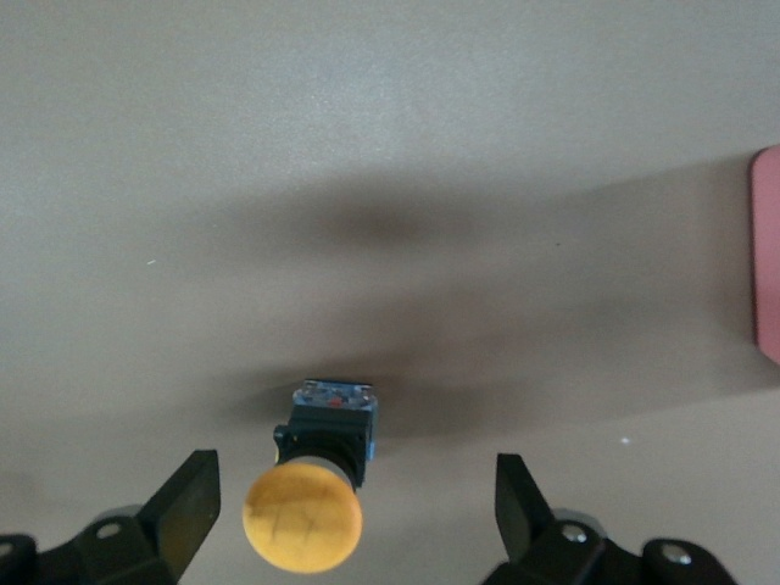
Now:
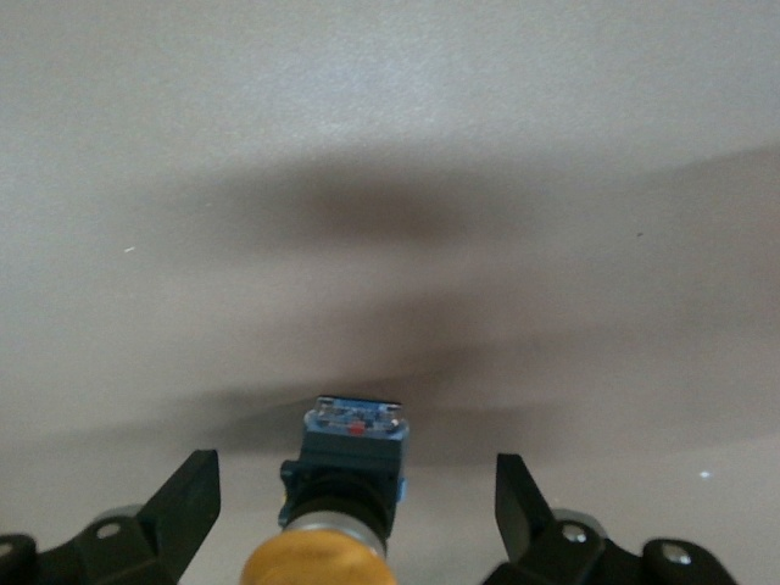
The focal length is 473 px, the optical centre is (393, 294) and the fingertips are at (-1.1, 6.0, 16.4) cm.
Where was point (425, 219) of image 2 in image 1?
[389, 235]
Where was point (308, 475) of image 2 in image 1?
[296, 437]
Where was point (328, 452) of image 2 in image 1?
[312, 420]
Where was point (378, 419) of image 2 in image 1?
[353, 396]
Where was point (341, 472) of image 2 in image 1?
[322, 433]
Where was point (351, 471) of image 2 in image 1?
[330, 432]
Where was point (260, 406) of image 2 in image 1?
[258, 388]
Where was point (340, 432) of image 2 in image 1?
[322, 405]
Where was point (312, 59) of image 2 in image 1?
[296, 112]
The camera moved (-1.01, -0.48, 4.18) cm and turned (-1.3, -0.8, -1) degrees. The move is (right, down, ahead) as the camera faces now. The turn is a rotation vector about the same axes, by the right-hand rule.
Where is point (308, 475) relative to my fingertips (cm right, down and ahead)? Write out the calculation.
Same point in image 1: (296, 437)
Lens distortion: small
Without the rotation = (296, 437) rotated by (1.3, 0.8, 1) degrees = (301, 423)
Disparity in y = 423 - 475 = -52 px
Pixels from centre = 423 - 294 = 129 px
Depth = (focal length · move down - pixels from centre · move ahead) / disparity = (473 · (-0.48) - 129 · 4.18) / (-52) = (-227.04 - 539.22) / (-52) = -766.26 / (-52) = 14.7 cm
Right of the camera = (x - centre x) · depth / focal length = (308 - 393) · 14.7 / 473 = -2.6 cm
Down from the camera = (y - centre y) · depth / focal length = (475 - 294) · 14.7 / 473 = 5.6 cm
Offset = (right, down, depth) - fingertips = (-2.6, 5.6, 14.7) - (-1.1, 6.0, 16.4) = (-1.5, -0.4, -1.7) cm
Would closing now pinch that exact spot? yes
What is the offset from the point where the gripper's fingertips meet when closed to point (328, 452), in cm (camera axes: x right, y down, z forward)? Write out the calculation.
Same point in image 1: (312, 420)
Lens distortion: small
Without the rotation = (312, 420) rotated by (1.3, 0.8, 1) degrees = (317, 407)
Disparity in y = 407 - 452 = -45 px
Pixels from centre = 407 - 294 = 113 px
Depth = (focal length · move down - pixels from centre · move ahead) / disparity = (473 · (-0.48) - 113 · 4.18) / (-45) = (-227.04 - 472.34) / (-45) = -699.38 / (-45) = 15.5 cm
Right of the camera = (x - centre x) · depth / focal length = (328 - 393) · 15.5 / 473 = -2.1 cm
Down from the camera = (y - centre y) · depth / focal length = (452 - 294) · 15.5 / 473 = 5.2 cm
Offset = (right, down, depth) - fingertips = (-2.1, 5.2, 15.5) - (-1.1, 6.0, 16.4) = (-1.0, -0.8, -0.9) cm
Would closing now pinch that exact spot? yes
